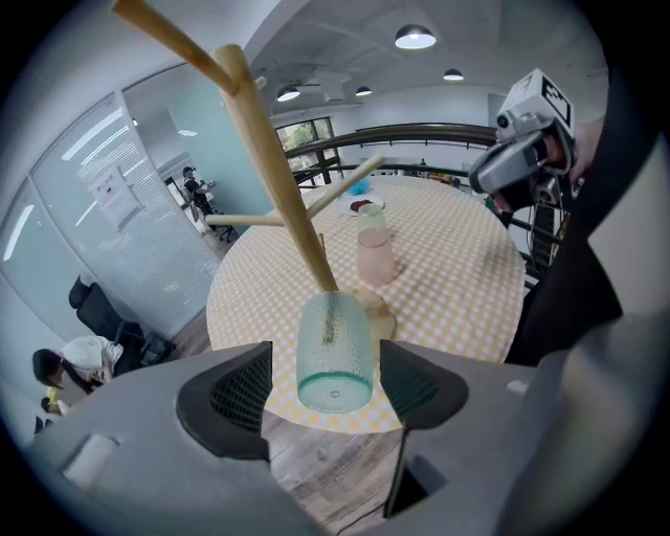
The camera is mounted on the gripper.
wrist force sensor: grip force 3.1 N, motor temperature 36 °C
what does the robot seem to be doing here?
handling cups at a wooden rack
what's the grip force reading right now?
3.1 N
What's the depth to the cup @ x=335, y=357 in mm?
115mm or so.
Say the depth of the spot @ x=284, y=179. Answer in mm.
I'd say 94mm.
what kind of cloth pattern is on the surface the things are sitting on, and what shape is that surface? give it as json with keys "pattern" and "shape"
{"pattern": "checkered", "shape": "round"}
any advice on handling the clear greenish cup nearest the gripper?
grip it gently around the sides and lift it clear of the wooden pegs without knocking them.
